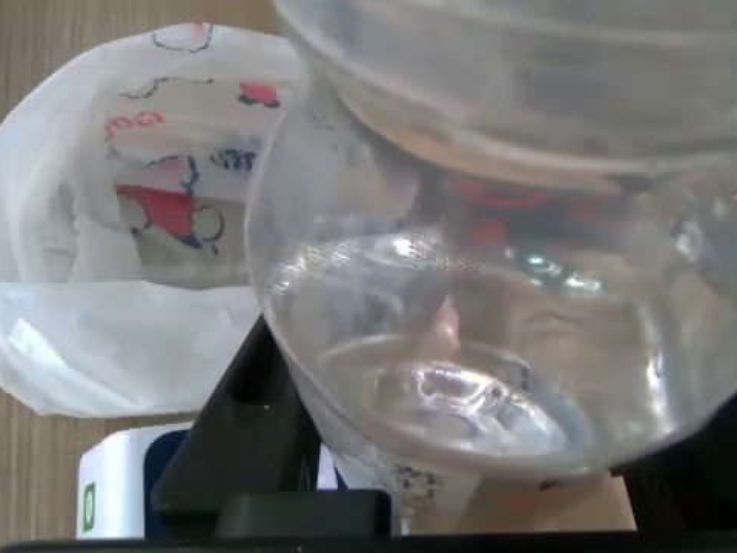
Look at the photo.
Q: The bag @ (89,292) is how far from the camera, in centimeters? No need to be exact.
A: 19 centimeters
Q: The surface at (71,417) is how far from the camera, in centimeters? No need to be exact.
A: 24 centimeters
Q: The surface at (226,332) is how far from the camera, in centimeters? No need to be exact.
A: 22 centimeters
